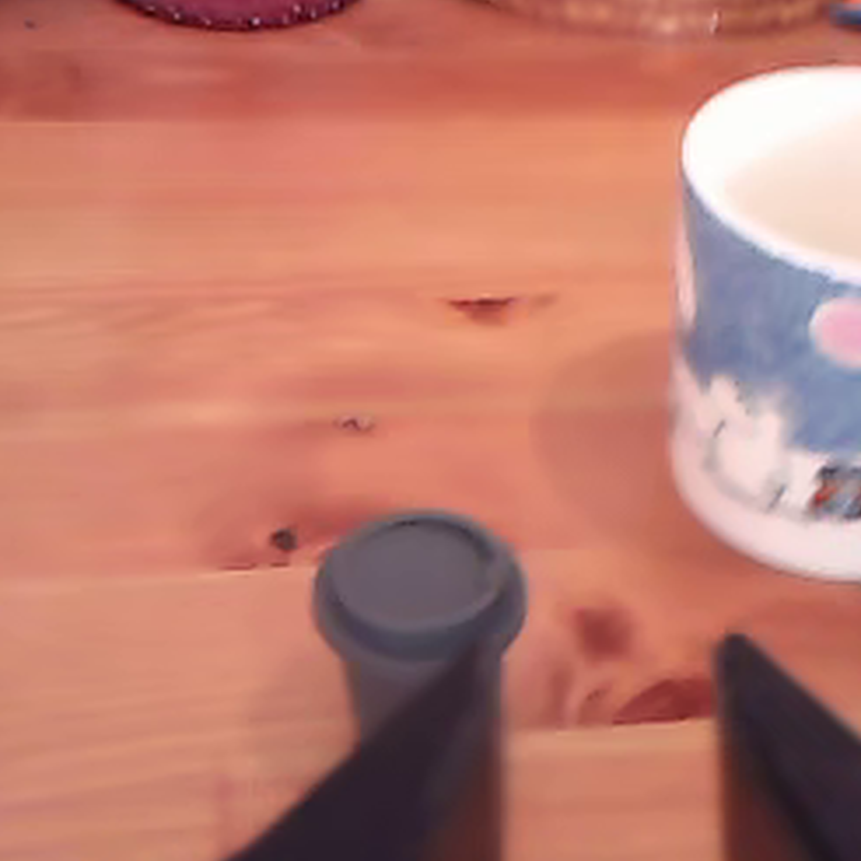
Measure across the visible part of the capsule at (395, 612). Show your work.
Real span ≈ 3.3 cm
Endpoints: (336, 650), (504, 543)
Span in the image = √((504 - 336)² + (650 - 543)²) = 199 px
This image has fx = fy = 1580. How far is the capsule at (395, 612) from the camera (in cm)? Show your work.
Distance = focal length × real span / span in the image = 1580 × 3.3 / 199 = 26.2 cm
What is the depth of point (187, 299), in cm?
39.6
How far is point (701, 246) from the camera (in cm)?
30.7
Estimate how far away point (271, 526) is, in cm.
33.2
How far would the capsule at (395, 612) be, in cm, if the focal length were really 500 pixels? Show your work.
Distance = focal length × real span / span in the image = 500 × 3.3 / 199 = 8.3 cm
